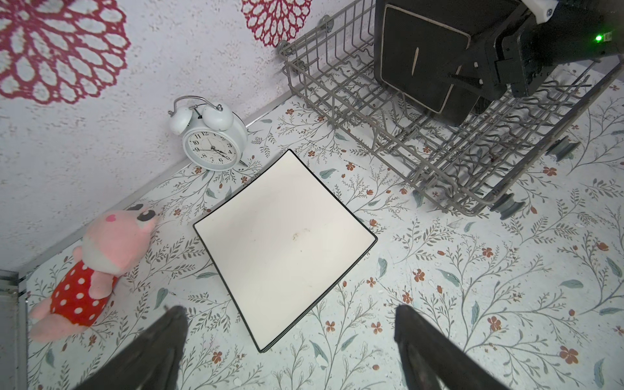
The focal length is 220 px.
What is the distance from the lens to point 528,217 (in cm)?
33.0

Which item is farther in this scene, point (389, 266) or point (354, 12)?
point (354, 12)

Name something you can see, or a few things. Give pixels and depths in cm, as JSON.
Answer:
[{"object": "black-backed plate", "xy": [418, 57], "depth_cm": 34.3}]

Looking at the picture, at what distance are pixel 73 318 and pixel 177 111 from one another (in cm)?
32.2

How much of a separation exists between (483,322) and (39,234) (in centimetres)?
77.3

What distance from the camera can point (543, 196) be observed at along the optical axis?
340 mm

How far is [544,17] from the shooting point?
0.199 meters

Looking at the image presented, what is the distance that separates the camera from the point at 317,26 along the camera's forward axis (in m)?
0.490

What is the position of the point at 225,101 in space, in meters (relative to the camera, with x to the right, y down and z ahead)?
(-0.154, -0.194, 0.496)

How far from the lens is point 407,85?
1.321 feet

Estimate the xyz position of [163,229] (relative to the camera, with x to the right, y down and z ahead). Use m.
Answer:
(-0.248, 0.066, 0.419)

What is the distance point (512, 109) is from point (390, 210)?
0.312m

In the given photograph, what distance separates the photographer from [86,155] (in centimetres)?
39.7

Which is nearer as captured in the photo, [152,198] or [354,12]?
[152,198]

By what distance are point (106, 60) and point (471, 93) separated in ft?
1.809

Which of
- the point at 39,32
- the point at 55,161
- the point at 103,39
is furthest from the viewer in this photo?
the point at 55,161

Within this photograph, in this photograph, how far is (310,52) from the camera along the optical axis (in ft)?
1.685

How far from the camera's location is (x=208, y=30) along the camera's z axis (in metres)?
0.389
